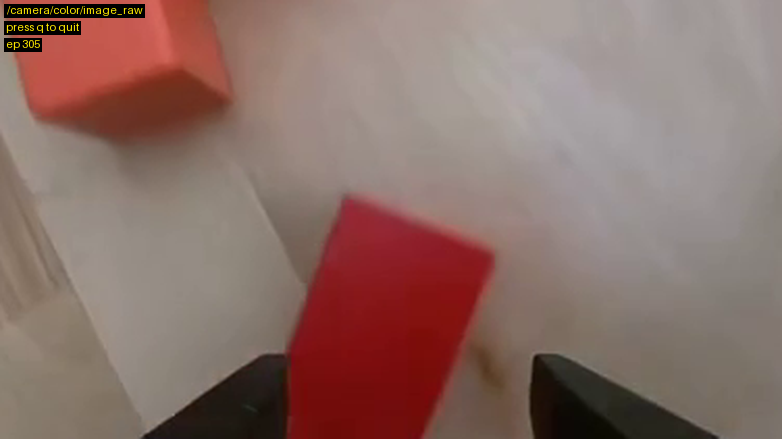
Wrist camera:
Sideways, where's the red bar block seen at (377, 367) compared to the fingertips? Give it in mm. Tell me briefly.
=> Maybe 5 mm to the left.
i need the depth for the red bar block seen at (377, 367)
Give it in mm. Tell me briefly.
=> 123 mm or so.
